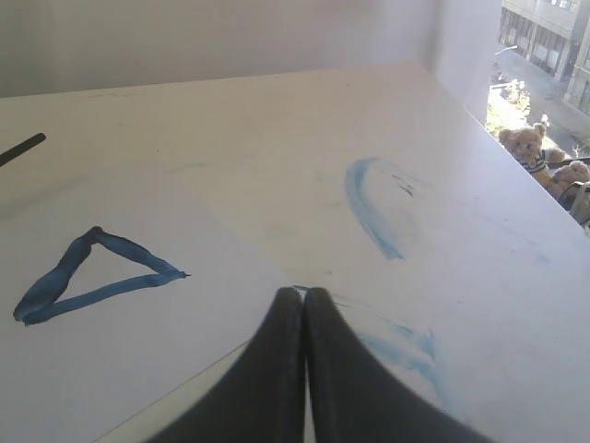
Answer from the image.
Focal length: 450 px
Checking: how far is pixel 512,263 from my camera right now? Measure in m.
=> 0.366 meters or so.
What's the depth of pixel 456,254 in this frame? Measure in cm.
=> About 37.7 centimeters.
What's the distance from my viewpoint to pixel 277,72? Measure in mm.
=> Roughly 805 millimeters from the viewpoint.
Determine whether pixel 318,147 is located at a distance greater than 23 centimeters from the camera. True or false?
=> true
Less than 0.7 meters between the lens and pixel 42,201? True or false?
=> true
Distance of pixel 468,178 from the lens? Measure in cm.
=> About 46.8 centimeters from the camera.
